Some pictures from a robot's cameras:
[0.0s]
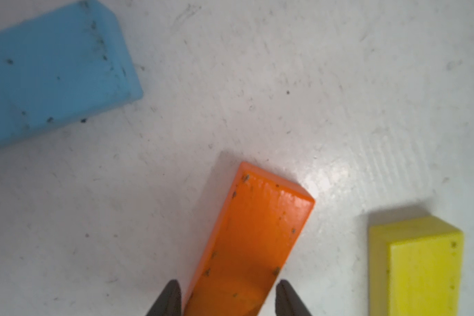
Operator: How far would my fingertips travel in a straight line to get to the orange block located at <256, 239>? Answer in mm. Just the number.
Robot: 27
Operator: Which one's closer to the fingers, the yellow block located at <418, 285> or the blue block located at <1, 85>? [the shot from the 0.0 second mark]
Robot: yellow block
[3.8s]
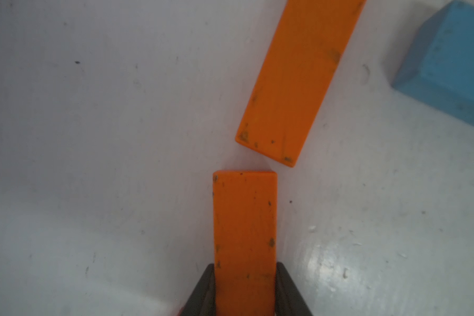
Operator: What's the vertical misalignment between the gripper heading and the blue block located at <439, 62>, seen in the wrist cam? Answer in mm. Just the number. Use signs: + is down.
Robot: -92
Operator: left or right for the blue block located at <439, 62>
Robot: right
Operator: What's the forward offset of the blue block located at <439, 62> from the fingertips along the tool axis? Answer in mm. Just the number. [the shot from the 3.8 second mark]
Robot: 15
